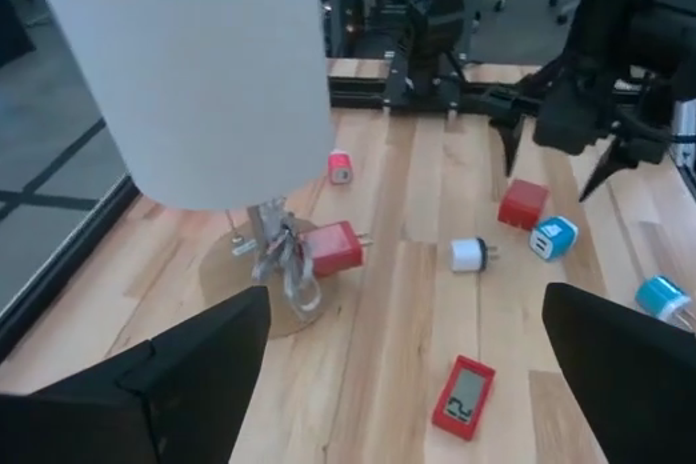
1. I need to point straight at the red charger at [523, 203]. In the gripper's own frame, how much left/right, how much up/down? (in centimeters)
17 cm right, then 9 cm down
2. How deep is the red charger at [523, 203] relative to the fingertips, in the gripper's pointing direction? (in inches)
16 in
